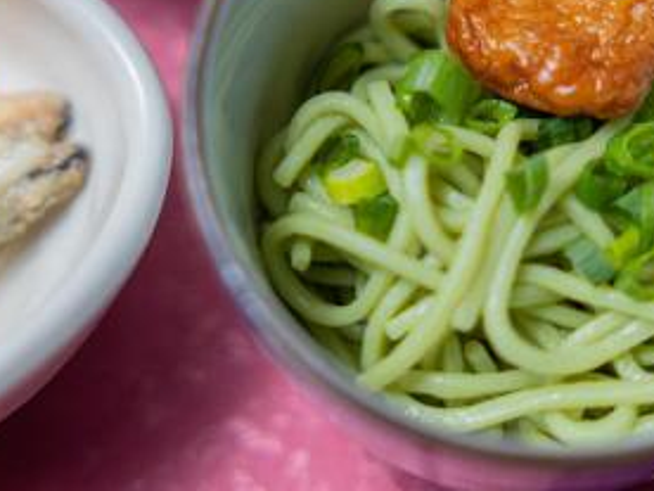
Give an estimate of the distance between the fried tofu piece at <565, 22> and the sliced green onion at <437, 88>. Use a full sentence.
The distance from the fried tofu piece at <565, 22> to the sliced green onion at <437, 88> is 0.8 inches.
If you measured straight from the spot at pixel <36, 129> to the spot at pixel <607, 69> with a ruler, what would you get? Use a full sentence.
The distance from the spot at pixel <36, 129> to the spot at pixel <607, 69> is 3.6 inches.
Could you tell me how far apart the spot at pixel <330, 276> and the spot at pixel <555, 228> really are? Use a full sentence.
Taking depth into account, the spot at pixel <330, 276> and the spot at pixel <555, 228> are 1.3 inches apart.
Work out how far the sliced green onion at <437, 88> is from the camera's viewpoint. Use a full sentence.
The distance between the camera and the sliced green onion at <437, 88> comes out to 13.5 inches.
